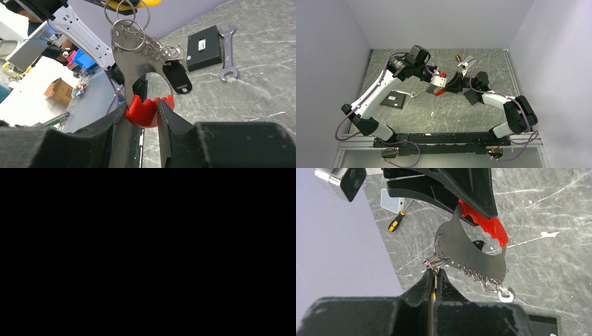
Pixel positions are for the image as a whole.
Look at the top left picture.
### Range to the red curved plastic strip @ (146,113) (centimetres)?
~13.1 centimeters

